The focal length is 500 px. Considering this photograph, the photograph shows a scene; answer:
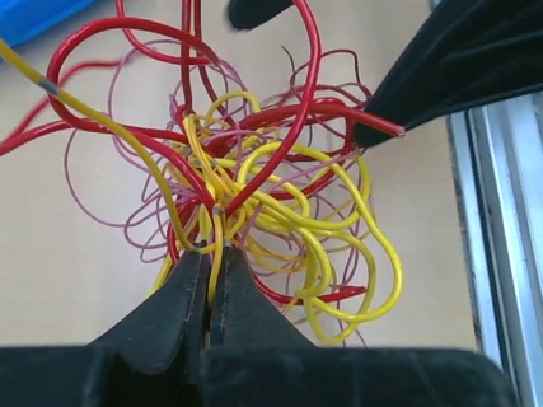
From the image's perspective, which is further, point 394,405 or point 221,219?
point 221,219

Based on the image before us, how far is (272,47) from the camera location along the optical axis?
0.383 m

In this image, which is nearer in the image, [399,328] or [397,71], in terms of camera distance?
[397,71]

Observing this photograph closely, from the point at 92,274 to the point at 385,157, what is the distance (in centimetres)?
21.7

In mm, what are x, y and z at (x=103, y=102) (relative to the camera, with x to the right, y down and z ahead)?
(-122, -73, 353)

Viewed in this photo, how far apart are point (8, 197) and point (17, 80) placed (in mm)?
93

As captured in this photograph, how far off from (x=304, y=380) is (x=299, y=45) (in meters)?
0.380

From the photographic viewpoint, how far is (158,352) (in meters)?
0.070

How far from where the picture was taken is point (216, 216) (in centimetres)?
14.0

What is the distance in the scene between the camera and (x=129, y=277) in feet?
1.025

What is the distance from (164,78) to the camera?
36.4 cm

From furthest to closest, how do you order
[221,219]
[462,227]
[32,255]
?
[462,227]
[32,255]
[221,219]

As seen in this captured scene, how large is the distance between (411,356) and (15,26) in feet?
1.206

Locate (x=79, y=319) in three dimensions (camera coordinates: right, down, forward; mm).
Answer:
(-119, 72, 301)

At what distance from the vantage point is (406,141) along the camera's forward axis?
0.367m

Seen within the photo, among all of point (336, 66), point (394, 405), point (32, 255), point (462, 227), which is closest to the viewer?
point (394, 405)

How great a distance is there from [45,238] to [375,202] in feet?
0.731

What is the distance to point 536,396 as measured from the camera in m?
0.314

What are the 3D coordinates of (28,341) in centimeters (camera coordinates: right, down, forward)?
(-14.8, 8.4, 29.3)

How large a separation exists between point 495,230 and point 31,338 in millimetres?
315

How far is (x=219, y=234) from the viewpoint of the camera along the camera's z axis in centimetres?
13.8

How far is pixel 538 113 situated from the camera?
1.268 ft

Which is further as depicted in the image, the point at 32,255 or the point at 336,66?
the point at 336,66
